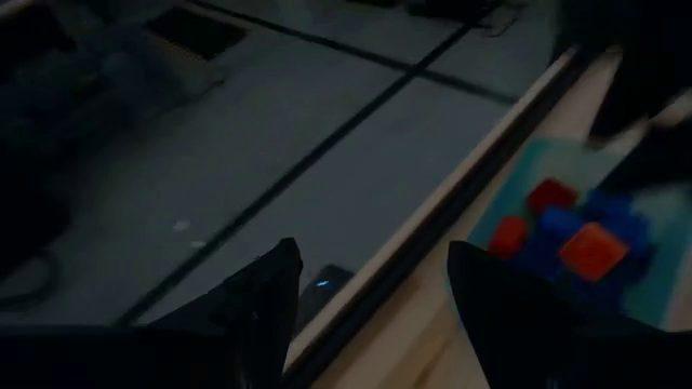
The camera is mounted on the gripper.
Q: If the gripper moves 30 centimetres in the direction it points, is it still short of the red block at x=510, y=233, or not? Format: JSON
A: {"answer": false}
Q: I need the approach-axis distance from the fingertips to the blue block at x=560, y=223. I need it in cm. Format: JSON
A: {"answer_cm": 17.5}
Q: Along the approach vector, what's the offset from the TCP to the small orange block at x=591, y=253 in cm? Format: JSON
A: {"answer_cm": 14.0}
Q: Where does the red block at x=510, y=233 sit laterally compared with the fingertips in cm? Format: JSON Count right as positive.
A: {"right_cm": 13.0}
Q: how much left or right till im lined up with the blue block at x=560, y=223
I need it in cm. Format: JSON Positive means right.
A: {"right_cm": 17.0}
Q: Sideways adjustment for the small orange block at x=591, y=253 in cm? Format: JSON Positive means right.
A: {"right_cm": 17.7}
